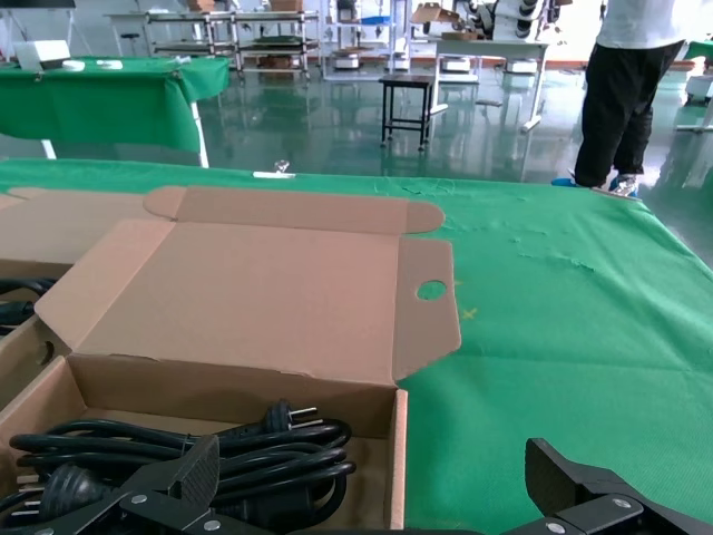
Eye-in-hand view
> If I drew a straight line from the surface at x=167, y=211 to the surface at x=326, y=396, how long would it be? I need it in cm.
About 28 cm, straight-line.
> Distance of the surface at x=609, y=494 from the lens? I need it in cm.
Maybe 10 cm.
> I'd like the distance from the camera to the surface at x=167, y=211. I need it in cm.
Estimated at 46 cm.
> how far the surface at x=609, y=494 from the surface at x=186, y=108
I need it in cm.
Roughly 212 cm.
